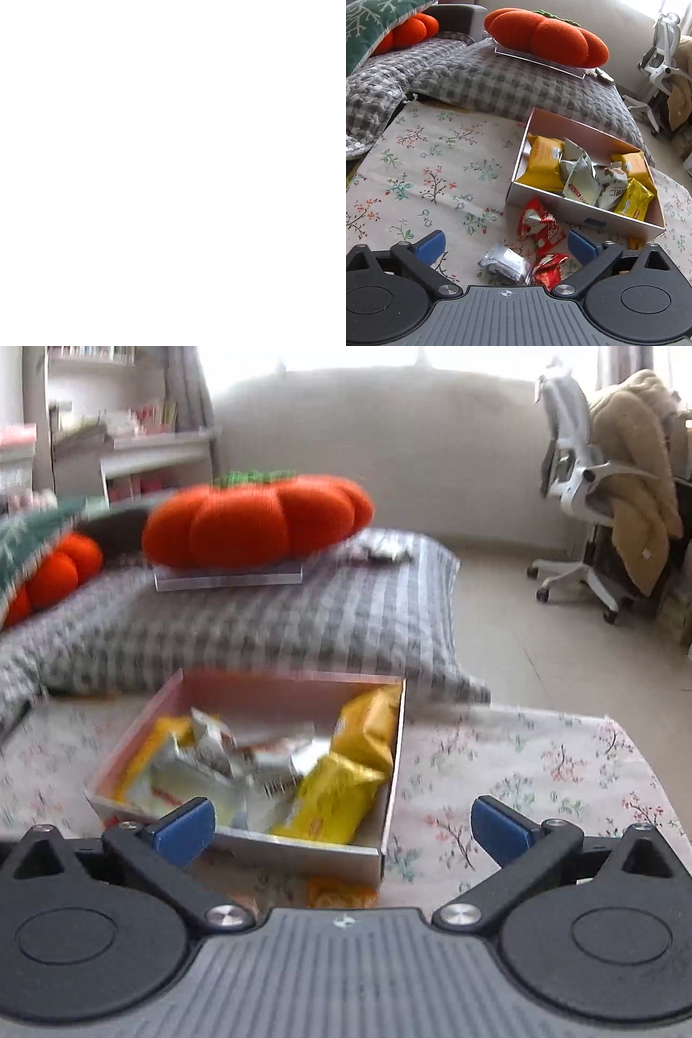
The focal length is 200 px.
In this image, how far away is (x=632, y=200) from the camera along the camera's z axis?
0.272m

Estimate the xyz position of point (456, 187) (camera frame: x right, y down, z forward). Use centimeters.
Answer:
(-8.3, 1.9, 25.5)

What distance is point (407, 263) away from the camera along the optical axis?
0.070 meters

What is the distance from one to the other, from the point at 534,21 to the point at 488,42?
25.8cm

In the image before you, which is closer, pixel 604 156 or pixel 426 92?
pixel 426 92

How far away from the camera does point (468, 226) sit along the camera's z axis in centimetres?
22.4

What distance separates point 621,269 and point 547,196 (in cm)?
15.2

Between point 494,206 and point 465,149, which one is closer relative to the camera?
point 494,206

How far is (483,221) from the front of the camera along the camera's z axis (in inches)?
9.15

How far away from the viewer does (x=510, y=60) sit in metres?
0.440

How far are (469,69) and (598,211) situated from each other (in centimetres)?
35.3

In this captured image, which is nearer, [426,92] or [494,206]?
[494,206]

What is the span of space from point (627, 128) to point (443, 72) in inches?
16.39

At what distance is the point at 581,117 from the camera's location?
38.3 cm

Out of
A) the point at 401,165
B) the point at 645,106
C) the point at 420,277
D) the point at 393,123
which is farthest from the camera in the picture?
the point at 645,106

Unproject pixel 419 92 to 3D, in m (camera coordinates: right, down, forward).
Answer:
(-0.195, -0.164, 0.338)

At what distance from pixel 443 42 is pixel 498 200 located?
0.573m

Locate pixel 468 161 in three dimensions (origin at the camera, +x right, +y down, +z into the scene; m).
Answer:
(-0.074, -0.018, 0.289)

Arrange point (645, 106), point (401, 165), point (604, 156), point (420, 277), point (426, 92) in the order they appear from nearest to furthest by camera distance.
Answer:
point (420, 277) → point (401, 165) → point (426, 92) → point (604, 156) → point (645, 106)

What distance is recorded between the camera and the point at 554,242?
0.770 ft

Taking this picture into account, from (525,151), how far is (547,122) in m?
0.082

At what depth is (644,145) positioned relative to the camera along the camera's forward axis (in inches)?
16.46

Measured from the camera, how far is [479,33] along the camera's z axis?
626 mm
